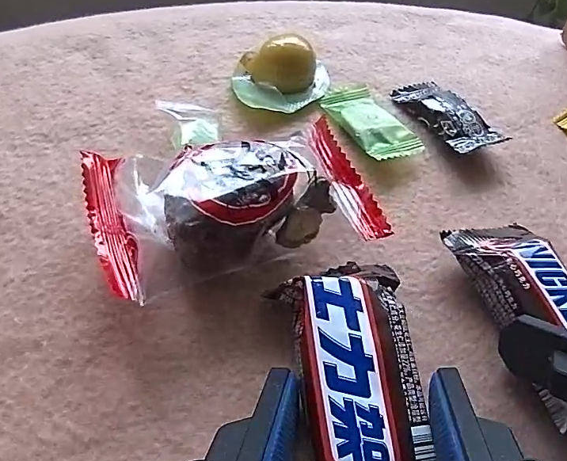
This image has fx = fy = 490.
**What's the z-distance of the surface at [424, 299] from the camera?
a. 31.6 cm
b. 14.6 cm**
b

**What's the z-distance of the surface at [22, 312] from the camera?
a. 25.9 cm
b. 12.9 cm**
b

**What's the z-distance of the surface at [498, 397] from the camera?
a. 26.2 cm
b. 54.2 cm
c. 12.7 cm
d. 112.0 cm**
c

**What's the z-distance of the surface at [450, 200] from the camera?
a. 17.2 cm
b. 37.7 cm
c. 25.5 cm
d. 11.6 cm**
a

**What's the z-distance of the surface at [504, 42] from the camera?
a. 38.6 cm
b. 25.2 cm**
b

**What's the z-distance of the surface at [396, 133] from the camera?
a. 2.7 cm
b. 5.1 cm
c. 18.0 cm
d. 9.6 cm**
c

